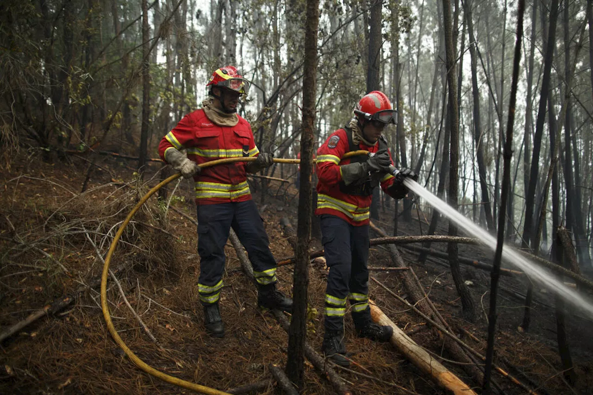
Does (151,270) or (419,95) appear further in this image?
(419,95)

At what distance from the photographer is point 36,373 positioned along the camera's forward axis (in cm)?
267

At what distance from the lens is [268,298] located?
393 cm

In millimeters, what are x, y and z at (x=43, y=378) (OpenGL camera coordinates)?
(-1811, -1298, -2600)

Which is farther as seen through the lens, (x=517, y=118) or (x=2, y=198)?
(x=517, y=118)

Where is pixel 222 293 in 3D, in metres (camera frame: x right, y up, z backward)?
(-0.88, -1.15, -4.32)

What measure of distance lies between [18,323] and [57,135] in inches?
207

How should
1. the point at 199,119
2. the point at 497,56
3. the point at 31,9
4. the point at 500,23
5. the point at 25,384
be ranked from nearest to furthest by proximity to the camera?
the point at 25,384
the point at 199,119
the point at 31,9
the point at 500,23
the point at 497,56

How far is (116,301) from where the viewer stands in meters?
3.62

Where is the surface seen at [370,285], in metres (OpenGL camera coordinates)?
(1.07, -1.27, -5.23)

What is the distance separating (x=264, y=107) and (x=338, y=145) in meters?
4.79

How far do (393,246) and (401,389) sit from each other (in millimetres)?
3417

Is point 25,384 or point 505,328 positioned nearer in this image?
point 25,384

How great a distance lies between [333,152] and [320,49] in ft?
17.6

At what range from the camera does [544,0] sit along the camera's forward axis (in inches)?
393

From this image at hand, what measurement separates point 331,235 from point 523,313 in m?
3.99

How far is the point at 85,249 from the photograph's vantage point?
4.39 m

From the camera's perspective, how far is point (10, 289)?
3.40 m

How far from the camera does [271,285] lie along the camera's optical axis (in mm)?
3926

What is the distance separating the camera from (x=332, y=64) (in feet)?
30.1

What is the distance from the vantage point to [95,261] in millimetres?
3811

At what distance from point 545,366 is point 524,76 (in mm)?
24576

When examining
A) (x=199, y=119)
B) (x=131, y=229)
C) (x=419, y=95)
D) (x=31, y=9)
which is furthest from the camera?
(x=419, y=95)
